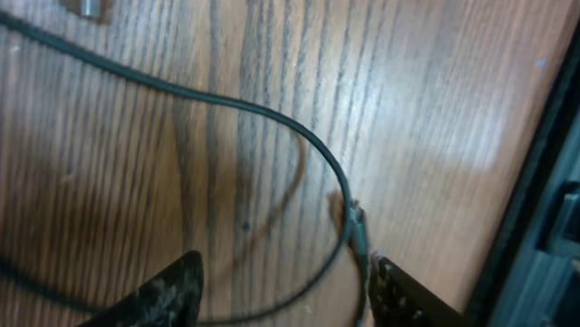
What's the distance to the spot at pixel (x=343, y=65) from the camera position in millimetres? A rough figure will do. 127 mm
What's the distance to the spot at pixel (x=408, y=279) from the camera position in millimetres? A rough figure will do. 74 mm
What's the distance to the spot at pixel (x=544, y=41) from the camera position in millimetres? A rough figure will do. 163 mm
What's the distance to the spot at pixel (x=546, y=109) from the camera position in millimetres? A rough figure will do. 176 mm
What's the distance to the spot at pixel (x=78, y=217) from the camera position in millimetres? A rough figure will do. 107 mm
